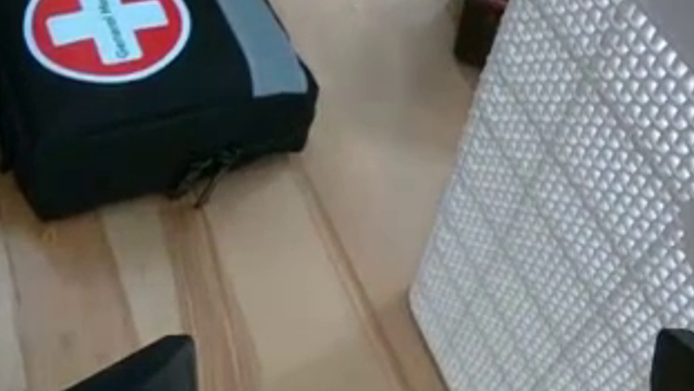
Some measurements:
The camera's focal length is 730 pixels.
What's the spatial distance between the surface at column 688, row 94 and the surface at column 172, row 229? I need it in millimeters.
236 millimeters
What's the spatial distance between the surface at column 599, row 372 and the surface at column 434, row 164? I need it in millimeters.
201 millimeters
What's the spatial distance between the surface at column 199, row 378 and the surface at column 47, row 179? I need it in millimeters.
100 millimeters
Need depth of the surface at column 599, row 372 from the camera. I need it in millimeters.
204 millimeters
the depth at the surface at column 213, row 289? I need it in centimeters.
31.6 centimeters
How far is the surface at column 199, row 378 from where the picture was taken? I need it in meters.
0.289 meters
